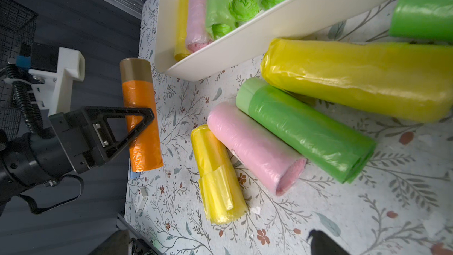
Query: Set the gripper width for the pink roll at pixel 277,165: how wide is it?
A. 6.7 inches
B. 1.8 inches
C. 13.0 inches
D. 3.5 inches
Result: B. 1.8 inches
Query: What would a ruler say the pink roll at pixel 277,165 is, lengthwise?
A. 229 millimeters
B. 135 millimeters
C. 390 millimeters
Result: B. 135 millimeters
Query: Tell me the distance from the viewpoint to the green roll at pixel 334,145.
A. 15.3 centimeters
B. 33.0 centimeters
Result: A. 15.3 centimeters
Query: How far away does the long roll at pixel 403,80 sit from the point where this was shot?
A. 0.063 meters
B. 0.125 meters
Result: B. 0.125 meters
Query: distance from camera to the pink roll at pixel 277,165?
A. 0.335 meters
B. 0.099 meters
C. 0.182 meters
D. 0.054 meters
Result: C. 0.182 meters
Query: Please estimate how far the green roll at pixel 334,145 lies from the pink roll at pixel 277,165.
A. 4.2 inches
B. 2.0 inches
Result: B. 2.0 inches
